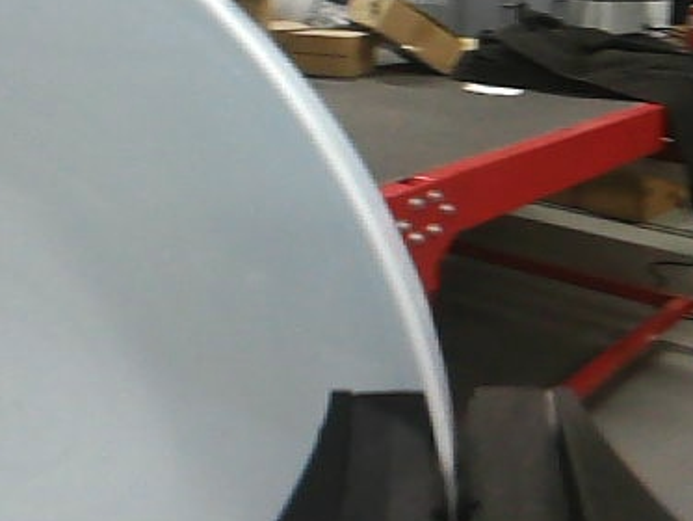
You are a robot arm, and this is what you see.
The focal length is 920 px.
Of the plate at (75, 309) and the point at (643, 67), the one farther from the camera is the point at (643, 67).
Checking the black cloth at (649, 73) against the point at (6, 227), the farther from the camera turns out to be the black cloth at (649, 73).
When the point at (320, 412) and the point at (30, 378) are compared by camera distance, the farther is the point at (30, 378).
Looking through the camera, the point at (233, 82) is about 126mm away.
The point at (311, 447) sits 139mm from the camera.
